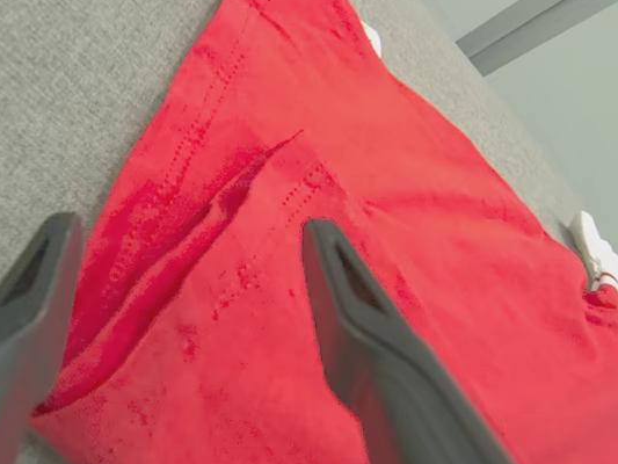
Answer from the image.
<question>What's the range from the camera to point x=86, y=394? (in centimetres) No need to be exact. Spell it out.</question>
<answer>Eleven centimetres</answer>
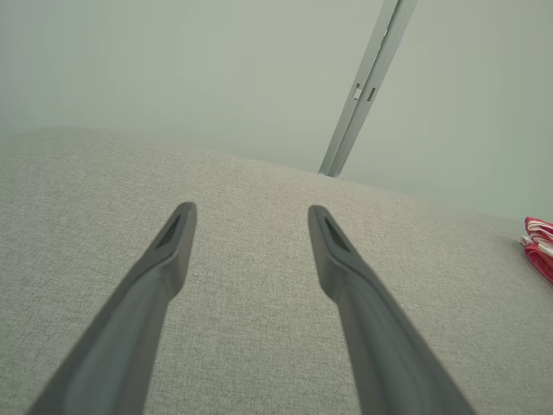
<question>What's the range from the camera to point x=376, y=61? (in centimetres) No need to be exact. Spell it out.</question>
<answer>Sixty-seven centimetres</answer>
